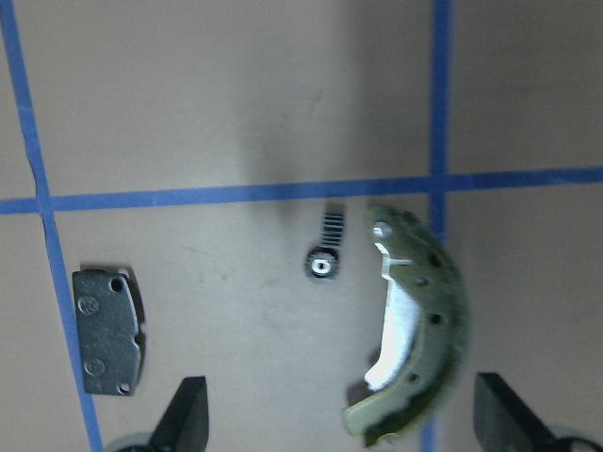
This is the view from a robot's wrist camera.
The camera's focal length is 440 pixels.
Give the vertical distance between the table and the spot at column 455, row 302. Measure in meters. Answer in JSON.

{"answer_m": 0.028}

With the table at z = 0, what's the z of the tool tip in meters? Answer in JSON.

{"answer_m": 0.115}

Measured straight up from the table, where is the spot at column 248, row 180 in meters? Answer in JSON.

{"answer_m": 0.000}

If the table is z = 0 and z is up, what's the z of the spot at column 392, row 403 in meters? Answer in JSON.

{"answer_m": 0.020}

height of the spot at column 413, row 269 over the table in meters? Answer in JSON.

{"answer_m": 0.022}

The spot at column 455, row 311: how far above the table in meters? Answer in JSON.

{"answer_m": 0.027}

